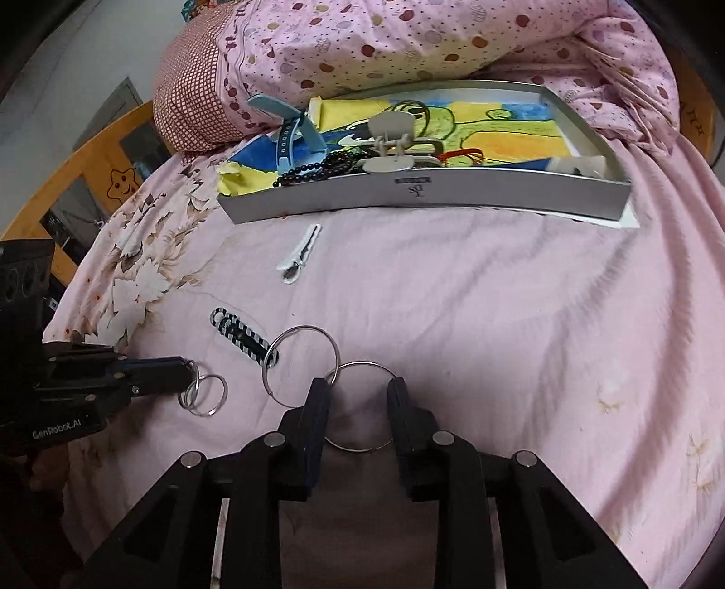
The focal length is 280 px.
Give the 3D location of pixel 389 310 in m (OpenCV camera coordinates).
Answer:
(0.016, -0.003, 0.141)

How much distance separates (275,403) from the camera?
0.128m

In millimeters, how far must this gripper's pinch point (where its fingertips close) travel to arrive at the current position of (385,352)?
23

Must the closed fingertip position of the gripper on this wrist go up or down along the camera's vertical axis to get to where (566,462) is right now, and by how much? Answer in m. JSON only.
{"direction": "down", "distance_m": 0.022}

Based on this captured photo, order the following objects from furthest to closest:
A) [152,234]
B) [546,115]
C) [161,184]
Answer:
1. [161,184]
2. [152,234]
3. [546,115]

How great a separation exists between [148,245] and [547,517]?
1.401 ft

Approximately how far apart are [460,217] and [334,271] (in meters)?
0.090

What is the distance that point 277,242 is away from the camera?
0.670ft

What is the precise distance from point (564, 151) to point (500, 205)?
0.128 metres

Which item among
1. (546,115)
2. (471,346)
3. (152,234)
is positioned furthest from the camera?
(152,234)

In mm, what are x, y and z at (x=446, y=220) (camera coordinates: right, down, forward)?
(58, -62, 167)

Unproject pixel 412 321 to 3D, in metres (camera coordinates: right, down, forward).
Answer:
(0.027, 0.003, 0.133)

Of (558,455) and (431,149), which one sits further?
(431,149)

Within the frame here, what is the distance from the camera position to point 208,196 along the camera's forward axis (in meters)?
0.308

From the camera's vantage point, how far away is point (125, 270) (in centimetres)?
26.2

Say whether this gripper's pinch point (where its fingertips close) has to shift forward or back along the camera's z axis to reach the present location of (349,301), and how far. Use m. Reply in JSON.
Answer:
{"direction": "forward", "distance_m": 0.023}

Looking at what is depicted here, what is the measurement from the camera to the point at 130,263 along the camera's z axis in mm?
275

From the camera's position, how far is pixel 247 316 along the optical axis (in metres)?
0.167

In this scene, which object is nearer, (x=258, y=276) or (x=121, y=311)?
(x=258, y=276)

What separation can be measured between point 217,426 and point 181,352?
0.067m

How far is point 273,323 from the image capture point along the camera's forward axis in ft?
0.520

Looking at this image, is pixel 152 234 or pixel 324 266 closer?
pixel 324 266

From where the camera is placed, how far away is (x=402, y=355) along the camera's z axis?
12.5cm

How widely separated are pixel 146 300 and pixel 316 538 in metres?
0.256

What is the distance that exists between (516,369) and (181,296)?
0.238 meters

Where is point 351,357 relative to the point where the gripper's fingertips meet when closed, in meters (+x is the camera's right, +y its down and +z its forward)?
(-0.004, -0.017, 0.003)

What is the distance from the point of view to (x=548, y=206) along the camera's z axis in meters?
0.145
